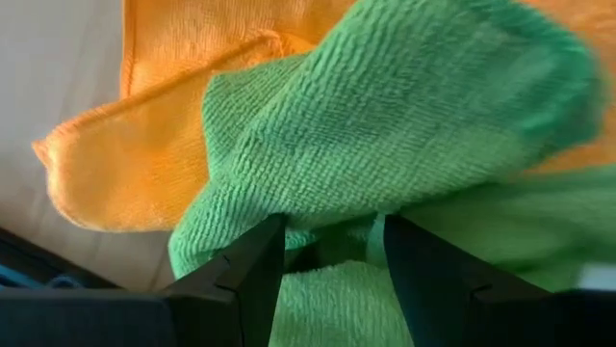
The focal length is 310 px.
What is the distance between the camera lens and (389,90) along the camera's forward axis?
0.291 feet

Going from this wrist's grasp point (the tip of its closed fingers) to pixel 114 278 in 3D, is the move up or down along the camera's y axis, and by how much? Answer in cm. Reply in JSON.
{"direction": "down", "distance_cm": 4.5}

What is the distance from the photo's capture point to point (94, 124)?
144 millimetres

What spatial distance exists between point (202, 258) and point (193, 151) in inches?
2.21

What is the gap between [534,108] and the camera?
0.310 ft

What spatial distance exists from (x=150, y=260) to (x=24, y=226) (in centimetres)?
7.9

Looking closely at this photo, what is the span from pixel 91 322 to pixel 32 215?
8.05 inches

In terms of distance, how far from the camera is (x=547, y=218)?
12.0cm

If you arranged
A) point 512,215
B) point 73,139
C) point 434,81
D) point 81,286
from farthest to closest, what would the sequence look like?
point 81,286 > point 73,139 > point 512,215 > point 434,81

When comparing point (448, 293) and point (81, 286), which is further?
point (81, 286)

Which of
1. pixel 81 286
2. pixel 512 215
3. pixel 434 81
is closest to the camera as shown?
pixel 434 81

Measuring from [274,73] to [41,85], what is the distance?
13.2cm

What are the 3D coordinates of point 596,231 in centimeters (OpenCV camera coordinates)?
(11.2, 2.2, 12.0)

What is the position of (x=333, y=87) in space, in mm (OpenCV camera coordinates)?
(7, -25, 88)

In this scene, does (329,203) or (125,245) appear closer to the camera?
(329,203)

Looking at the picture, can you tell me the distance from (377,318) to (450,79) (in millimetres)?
82

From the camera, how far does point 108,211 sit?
15.6cm

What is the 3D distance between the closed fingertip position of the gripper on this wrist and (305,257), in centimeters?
2.7

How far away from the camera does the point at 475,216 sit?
12.0 centimetres

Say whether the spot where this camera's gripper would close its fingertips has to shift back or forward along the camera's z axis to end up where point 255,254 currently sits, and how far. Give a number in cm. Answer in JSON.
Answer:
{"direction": "back", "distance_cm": 3.6}

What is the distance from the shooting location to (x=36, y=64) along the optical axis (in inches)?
6.14

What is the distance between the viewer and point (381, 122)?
3.70 inches

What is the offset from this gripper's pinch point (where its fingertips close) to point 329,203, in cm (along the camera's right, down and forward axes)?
(-0.4, -1.0, -0.6)

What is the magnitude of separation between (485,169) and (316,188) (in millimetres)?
54

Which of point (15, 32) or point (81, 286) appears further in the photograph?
point (81, 286)

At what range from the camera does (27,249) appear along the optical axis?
188 millimetres

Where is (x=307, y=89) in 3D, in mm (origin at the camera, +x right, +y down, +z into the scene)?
(-1, -25, 89)
